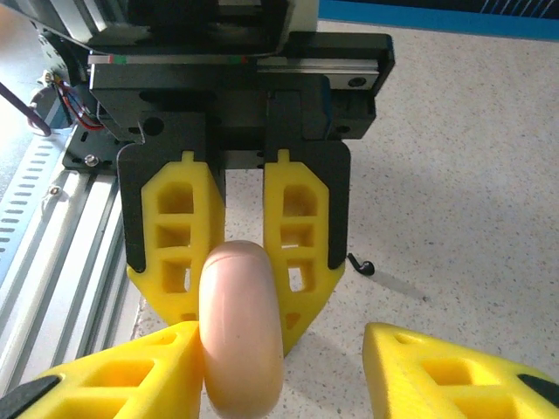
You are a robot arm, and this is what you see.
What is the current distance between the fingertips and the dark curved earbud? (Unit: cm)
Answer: 26.6 cm.
